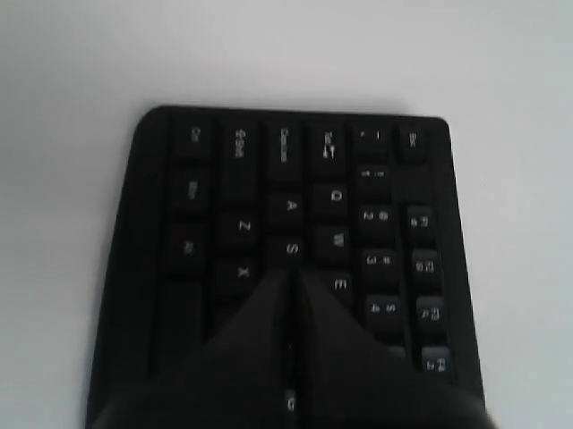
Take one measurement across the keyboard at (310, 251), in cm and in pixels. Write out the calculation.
Real size: about 14.4 cm
Edges: (108, 264), (462, 243)
Apparent size = sqrt((462 - 108)^2 + (264 - 243)^2) = 355 px
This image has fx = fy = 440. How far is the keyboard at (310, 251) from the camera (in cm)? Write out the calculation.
Distance from the camera = focal length * real size / apparent size = 440 * 14.4 / 355 = 17.8 cm
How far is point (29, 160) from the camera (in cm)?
18.9
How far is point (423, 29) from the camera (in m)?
0.241
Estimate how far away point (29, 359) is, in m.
0.167
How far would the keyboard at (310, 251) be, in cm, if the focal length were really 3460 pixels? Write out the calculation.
Distance from the camera = focal length * real size / apparent size = 3460 * 14.4 / 355 = 140.3 cm
